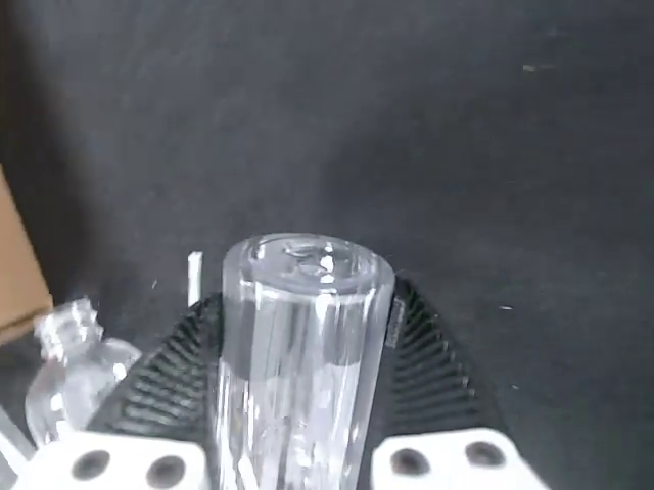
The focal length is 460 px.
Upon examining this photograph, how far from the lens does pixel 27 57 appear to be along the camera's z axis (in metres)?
0.167

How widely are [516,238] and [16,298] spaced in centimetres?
17.4

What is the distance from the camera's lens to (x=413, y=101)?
0.152 metres

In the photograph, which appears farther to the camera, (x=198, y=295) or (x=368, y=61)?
(x=198, y=295)

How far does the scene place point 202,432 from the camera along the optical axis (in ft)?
0.276

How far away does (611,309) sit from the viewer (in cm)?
15.5

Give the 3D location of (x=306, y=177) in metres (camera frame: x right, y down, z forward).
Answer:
(-0.005, -0.022, 0.161)

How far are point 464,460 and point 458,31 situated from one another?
0.125m

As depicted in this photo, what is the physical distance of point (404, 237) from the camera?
16.1 cm

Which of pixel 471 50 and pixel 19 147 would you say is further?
pixel 19 147

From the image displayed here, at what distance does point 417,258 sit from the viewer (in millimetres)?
161

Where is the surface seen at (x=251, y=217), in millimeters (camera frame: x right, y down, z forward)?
(-25, -8, 167)

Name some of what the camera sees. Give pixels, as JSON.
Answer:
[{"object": "clear bottle", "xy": [301, 338]}]

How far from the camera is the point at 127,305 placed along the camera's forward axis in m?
0.181

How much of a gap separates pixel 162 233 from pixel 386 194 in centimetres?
8.4

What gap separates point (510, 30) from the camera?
5.67 inches

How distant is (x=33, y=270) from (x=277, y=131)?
0.106 metres
